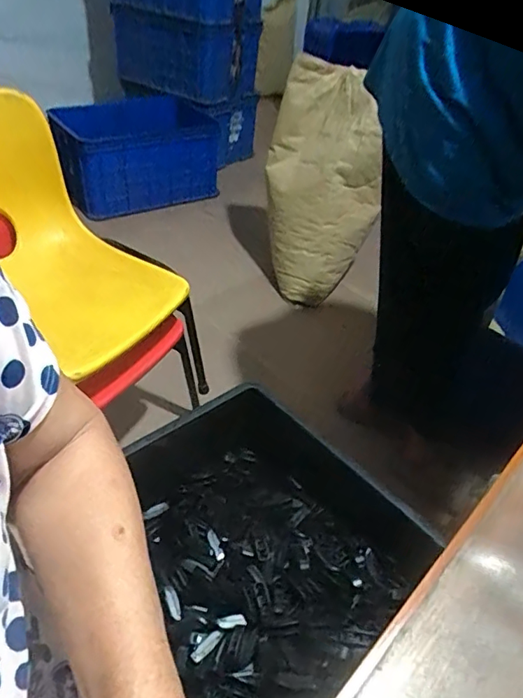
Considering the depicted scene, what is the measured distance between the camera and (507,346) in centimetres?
116.4

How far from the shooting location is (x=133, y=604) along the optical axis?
27.8 centimetres

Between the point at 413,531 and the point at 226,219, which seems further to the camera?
the point at 226,219

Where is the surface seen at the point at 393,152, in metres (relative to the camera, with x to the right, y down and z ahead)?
(0.203, -0.302, 0.790)

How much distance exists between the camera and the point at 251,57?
202.7cm

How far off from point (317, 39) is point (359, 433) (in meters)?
1.89

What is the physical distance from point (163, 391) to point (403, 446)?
0.61m

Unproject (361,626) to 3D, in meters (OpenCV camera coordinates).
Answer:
(0.140, 0.390, 0.722)

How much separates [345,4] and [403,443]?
198.9 cm

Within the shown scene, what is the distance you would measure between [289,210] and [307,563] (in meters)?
1.17

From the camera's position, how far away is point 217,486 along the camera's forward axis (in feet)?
3.09

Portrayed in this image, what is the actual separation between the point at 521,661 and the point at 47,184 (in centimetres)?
99.5

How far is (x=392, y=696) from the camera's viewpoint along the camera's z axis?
12.64 inches

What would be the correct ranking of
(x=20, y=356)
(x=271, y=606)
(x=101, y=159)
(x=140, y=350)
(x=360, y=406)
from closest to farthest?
(x=20, y=356) < (x=271, y=606) < (x=140, y=350) < (x=360, y=406) < (x=101, y=159)

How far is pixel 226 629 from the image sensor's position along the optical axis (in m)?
0.71

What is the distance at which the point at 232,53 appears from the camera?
2.09 m

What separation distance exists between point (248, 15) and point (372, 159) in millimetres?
935

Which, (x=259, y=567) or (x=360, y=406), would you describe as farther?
(x=360, y=406)

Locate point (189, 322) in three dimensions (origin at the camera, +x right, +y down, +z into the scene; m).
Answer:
(-0.155, -0.057, 1.105)

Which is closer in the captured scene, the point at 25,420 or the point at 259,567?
the point at 25,420

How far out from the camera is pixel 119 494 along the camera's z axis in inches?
12.64

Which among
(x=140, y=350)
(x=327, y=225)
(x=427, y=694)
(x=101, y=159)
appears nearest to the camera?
(x=427, y=694)

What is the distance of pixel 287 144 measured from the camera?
1667 mm
